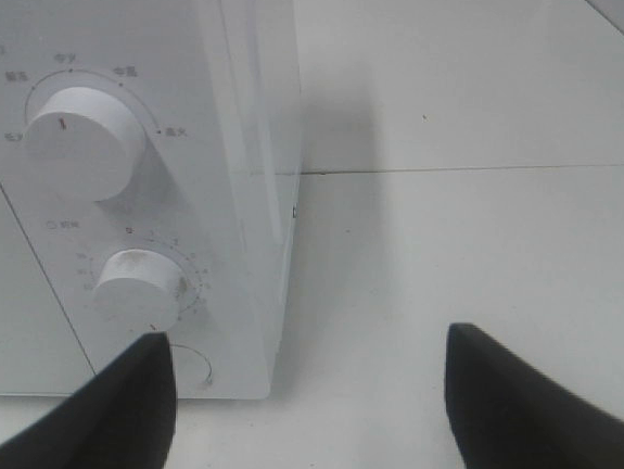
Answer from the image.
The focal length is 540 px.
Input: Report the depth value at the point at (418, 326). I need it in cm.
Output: 36.0 cm
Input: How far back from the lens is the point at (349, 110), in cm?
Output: 60.3 cm
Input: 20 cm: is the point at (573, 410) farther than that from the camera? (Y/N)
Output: N
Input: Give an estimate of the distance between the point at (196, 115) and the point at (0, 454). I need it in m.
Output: 0.143 m
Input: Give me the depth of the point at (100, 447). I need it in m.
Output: 0.101 m
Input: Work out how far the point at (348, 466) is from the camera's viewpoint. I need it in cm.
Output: 28.4 cm
